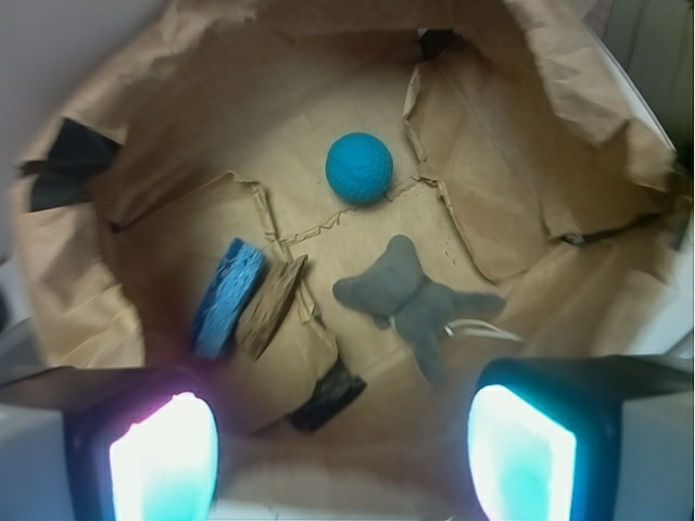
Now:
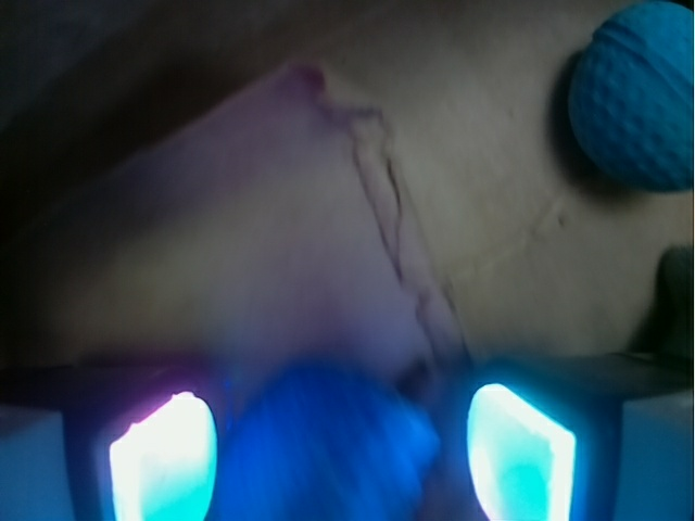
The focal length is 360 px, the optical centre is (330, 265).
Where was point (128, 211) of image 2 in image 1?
[178, 208]
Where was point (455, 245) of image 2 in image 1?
[290, 229]
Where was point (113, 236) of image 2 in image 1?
[173, 216]
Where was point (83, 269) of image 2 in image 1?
[161, 226]
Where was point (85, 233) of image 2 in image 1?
[164, 214]
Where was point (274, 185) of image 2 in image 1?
[225, 203]
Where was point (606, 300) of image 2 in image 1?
[358, 257]
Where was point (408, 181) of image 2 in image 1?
[274, 205]
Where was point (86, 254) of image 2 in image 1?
[163, 221]
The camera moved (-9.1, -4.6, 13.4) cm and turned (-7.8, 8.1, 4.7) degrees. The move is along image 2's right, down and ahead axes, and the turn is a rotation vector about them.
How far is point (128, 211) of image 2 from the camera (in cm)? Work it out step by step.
Match in image 1: (178, 208)
Lens distortion: small
Without the rotation = (178, 208) rotated by (7.8, -8.1, -4.7) degrees = (101, 166)
Shift in y = 166 − 211 = -45 px
Pixels from centre = 166 − 265 = -99 px
Depth = (focal length × move down − pixels from centre × move ahead) / shift = (360 × (-4.6) − (-99) × 13.4) / (-45) = (-1656 − (-1326.6)) / (-45) = -329.4 / (-45) = 7.3 cm
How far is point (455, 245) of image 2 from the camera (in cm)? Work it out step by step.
Match in image 1: (290, 229)
Lens distortion: small
Without the rotation = (290, 229) rotated by (7.8, -8.1, -4.7) degrees = (231, 183)
Shift in x = 231 − 455 = -224 px
Pixels from centre = 231 − 330 = -99 px
Depth = (focal length × move right − pixels from centre × move ahead) / shift = (360 × (-9.1) − (-99) × 13.4) / (-224) = (-3276 − (-1326.6)) / (-224) = -1949.4 / (-224) = 8.7 cm
